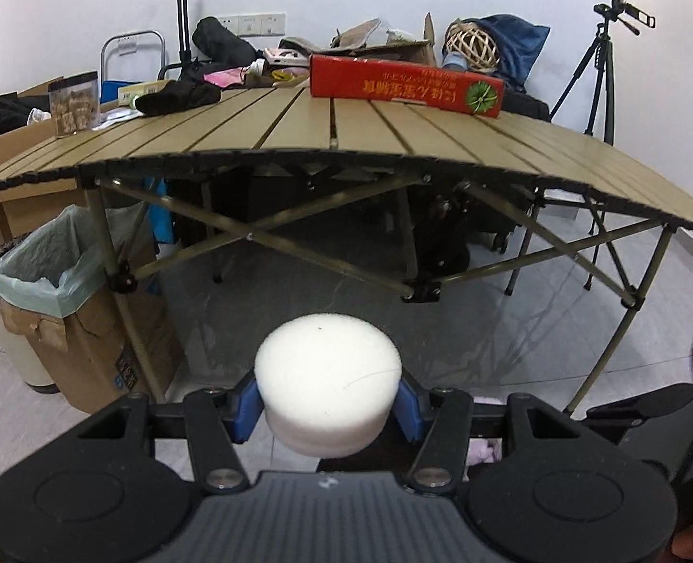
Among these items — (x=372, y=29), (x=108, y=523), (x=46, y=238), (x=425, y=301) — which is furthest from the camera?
(x=372, y=29)

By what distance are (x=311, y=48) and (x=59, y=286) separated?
0.803 metres

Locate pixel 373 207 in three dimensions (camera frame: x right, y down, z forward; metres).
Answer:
(0.099, -0.270, 1.291)

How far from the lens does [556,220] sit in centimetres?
149.8

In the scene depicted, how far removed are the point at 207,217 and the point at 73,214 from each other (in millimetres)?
418

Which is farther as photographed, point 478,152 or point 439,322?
point 439,322

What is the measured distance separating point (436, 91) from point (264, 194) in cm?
99.3

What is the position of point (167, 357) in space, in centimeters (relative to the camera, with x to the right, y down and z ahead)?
(-35.2, 15.1, 63.1)

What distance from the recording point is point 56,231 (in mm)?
497

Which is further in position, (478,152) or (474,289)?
(474,289)

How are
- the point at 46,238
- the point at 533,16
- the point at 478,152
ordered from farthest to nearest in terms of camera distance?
the point at 533,16
the point at 46,238
the point at 478,152

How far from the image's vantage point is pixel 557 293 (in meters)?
1.001

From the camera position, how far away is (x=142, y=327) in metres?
0.527

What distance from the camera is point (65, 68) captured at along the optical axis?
0.969m

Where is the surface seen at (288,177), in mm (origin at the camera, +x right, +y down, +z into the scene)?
(-152, -275, 907)

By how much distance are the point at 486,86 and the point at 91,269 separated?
26.47 inches

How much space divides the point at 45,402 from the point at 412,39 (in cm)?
129.1

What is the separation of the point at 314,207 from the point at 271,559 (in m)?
0.355

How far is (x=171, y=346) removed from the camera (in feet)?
2.113

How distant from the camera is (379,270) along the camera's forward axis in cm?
102.9

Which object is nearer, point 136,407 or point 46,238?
point 136,407

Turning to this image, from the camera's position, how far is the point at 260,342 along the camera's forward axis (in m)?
0.769

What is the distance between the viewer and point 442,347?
79.4cm
